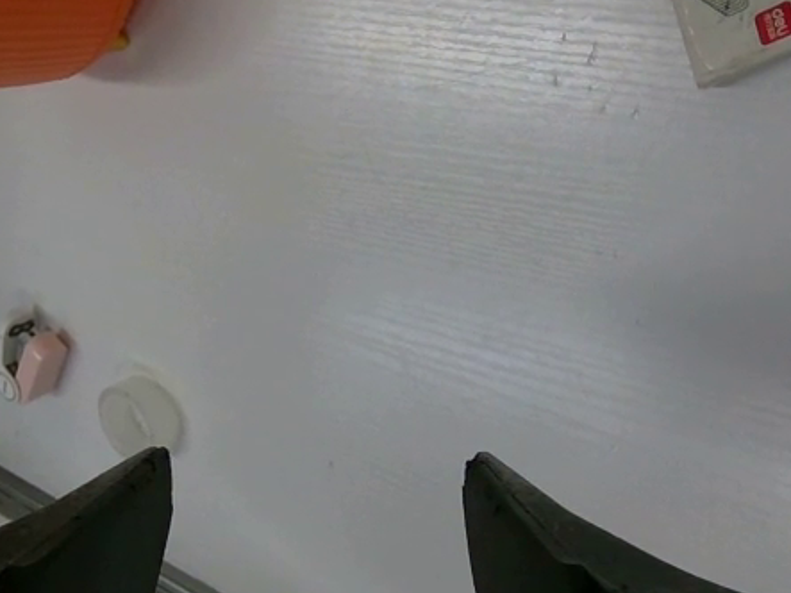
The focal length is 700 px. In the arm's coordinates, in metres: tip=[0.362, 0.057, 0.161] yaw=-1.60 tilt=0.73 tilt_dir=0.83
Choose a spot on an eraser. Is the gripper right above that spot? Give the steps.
Eraser: pixel (745, 6)
Where the gripper would land: (549, 294)
Error right in the image ≈ 0.048 m
Error up in the image ≈ 0.093 m
Image right, in the arm's axes = (cos(yaw), sin(yaw)) = (cos(-1.60), sin(-1.60)) = (-0.029, -1.000)
Image up, in the arm's axes = (-sin(yaw), cos(yaw)) = (1.000, -0.029)
Move = error right × image right + error up × image up = 0.048 × (-0.029, -1.000) + 0.093 × (1.000, -0.029) = (0.092, -0.051) m
New position = tip + move = (0.362, 0.057) + (0.092, -0.051) = (0.454, 0.006) m
Length of the move = √(0.092² + (-0.051)²) = 0.105 m
Lined up (within 0.02 m)? 0.105 ≥ 0.02, so no
